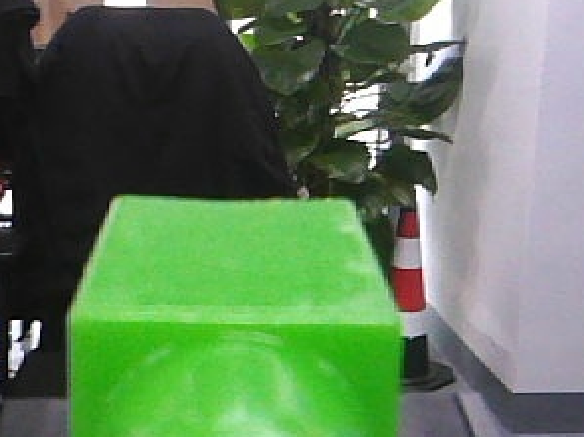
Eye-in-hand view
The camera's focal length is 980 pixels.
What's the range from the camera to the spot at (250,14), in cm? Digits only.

272

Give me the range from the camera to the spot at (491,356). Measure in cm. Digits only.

267

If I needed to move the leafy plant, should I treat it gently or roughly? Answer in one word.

Gently

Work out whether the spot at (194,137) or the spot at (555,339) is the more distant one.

spot at (555,339)

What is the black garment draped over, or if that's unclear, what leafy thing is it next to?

The black fabric is next to a large green leafy plant.

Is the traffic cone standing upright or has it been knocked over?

The traffic cone is standing upright.

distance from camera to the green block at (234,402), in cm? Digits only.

8

